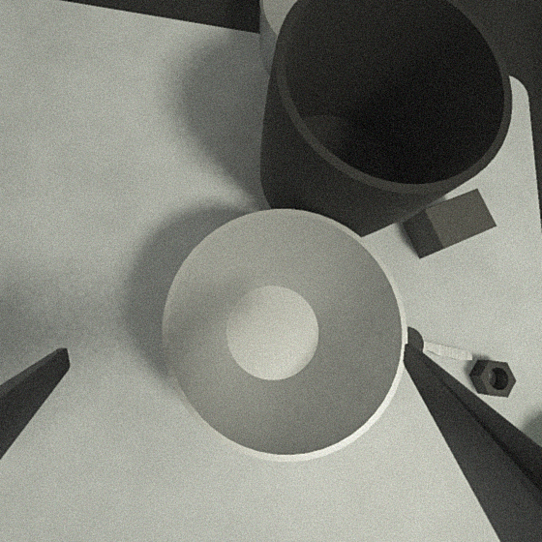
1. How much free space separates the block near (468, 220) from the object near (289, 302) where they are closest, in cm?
5.4 cm
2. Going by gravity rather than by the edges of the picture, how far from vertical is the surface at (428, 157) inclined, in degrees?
5°
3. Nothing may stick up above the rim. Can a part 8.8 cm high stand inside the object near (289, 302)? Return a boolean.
false
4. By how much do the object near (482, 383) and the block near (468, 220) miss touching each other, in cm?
6.7 cm
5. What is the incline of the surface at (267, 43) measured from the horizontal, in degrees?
82°
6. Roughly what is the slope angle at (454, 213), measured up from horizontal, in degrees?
0°
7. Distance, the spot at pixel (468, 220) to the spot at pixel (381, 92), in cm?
8.6 cm
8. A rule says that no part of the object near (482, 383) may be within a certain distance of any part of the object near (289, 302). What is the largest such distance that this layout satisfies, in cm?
7.6 cm
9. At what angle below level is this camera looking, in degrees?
76°
